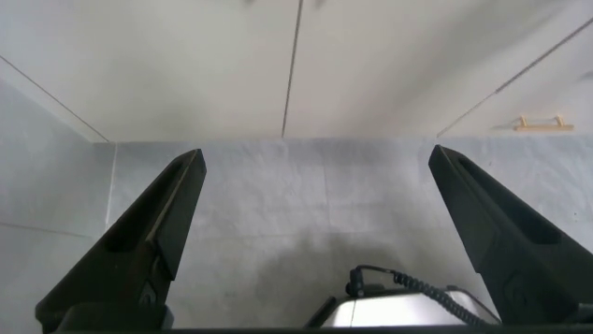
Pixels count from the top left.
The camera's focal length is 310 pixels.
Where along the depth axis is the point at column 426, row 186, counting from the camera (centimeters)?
78.7 centimeters, roughly.
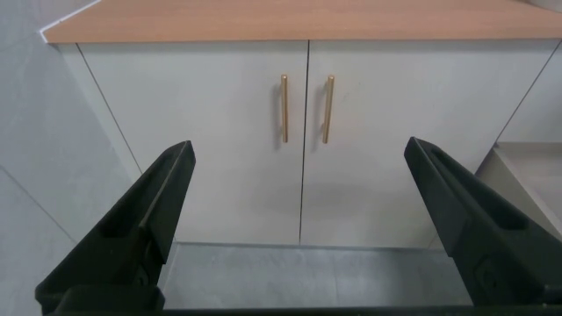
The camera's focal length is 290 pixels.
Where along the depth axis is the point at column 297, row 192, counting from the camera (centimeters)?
69.4 centimeters, roughly.
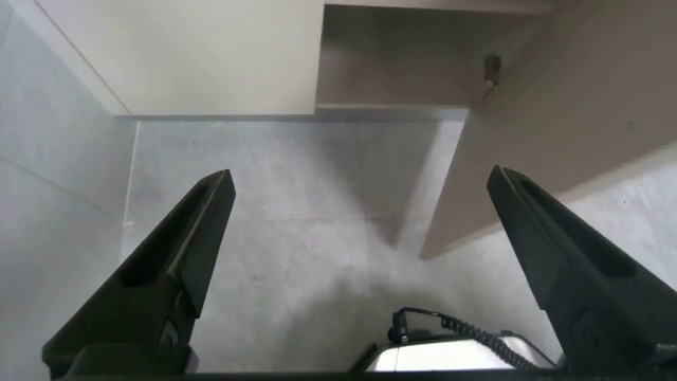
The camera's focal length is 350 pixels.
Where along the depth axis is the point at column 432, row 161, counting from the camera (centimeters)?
84.6 centimeters, roughly.
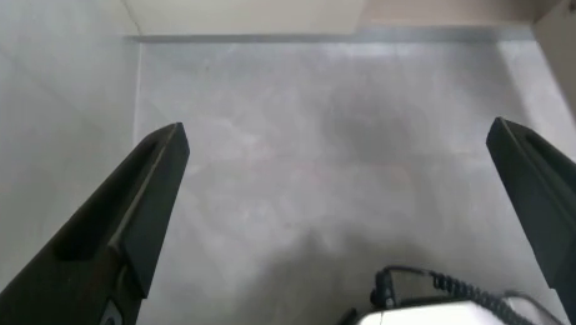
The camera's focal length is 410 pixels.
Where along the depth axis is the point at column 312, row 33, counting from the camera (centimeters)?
71.9 centimeters, roughly.
